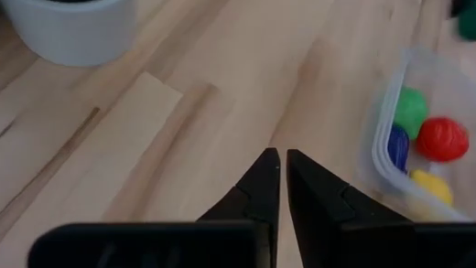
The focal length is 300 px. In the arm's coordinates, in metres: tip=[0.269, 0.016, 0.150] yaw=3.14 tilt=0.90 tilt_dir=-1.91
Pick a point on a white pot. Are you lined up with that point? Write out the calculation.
White pot: pixel (77, 33)
Where the gripper would land if lowered straight down: (193, 222)
Offset right in the picture ~ -0.106 m
Offset up in the picture ~ 0.116 m
Picture right, in the arm's axes = (cos(yaw), sin(yaw)) = (cos(3.14), sin(3.14)) = (-1.000, 0.002)
Picture up, in the arm's axes = (-sin(yaw), cos(yaw)) = (-0.002, -1.000)
Move = offset right * picture right + offset up * picture up = -0.106 * (-1.000, 0.002) + 0.116 * (-0.002, -1.000) = (0.106, -0.116) m
Goal = tip + move = (0.269, 0.016) + (0.106, -0.116) = (0.375, -0.100) m
Distance to move = sqrt(0.106**2 + (-0.116)**2) = 0.157 m
Lined up (within 0.02 m)? 0.157 >= 0.02, so no
